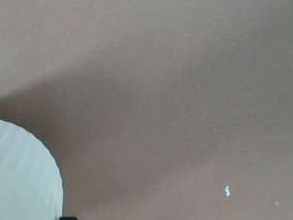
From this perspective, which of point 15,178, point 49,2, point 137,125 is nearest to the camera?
point 15,178

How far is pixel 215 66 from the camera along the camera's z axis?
211mm

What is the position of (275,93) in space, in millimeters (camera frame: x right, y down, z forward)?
(67, -9, 221)

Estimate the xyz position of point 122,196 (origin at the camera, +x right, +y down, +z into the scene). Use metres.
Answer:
(-0.014, 0.048, 0.220)

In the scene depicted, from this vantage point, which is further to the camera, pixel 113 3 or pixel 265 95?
pixel 265 95

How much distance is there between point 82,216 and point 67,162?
33mm

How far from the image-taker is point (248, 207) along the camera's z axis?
0.236 m

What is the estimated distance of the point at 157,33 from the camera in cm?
20.1

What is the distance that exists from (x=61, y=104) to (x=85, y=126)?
17mm

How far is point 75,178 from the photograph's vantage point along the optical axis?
0.212 meters

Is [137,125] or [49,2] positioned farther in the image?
[137,125]

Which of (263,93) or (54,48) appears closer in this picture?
(54,48)

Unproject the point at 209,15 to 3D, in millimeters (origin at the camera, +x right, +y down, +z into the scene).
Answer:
(31, -48, 204)

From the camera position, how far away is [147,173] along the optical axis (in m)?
0.219

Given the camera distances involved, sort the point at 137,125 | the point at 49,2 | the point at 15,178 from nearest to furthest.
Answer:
the point at 15,178, the point at 49,2, the point at 137,125

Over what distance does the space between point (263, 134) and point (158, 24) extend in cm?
8.3

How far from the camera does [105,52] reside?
19.9 centimetres

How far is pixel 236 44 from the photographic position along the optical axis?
8.29 inches

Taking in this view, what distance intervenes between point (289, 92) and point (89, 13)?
0.374ft

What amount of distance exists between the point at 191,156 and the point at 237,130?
2.9cm

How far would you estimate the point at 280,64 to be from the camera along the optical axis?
21.8cm

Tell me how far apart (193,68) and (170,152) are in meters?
0.047

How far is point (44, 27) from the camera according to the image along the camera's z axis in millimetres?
190
